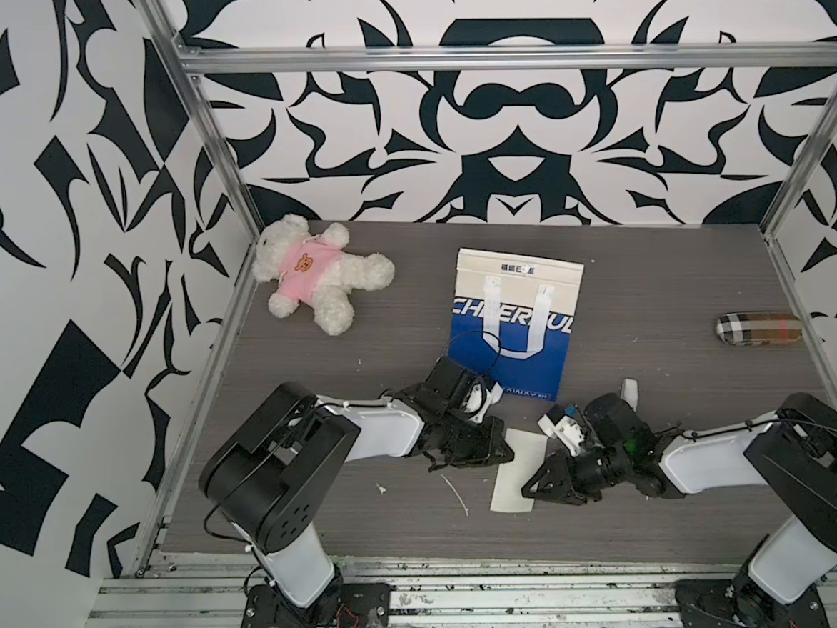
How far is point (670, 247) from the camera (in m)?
1.244
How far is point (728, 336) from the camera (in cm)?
101.4
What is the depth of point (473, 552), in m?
0.809
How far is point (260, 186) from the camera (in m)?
1.170
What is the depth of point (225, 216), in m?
1.143
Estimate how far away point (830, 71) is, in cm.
98.4
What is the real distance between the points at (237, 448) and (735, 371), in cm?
86.3
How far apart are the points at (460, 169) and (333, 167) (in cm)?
26.8
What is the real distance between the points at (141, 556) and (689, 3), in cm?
124.7
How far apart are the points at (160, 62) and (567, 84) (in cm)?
71.4
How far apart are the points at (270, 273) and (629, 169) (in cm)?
78.0
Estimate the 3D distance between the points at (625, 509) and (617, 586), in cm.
10.9
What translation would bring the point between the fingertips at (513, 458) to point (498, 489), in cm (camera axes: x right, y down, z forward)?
-2.5, 4.0, -3.1
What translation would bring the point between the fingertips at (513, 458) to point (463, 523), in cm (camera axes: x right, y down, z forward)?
-7.9, 8.2, -5.6
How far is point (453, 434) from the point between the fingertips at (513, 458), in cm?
15.2
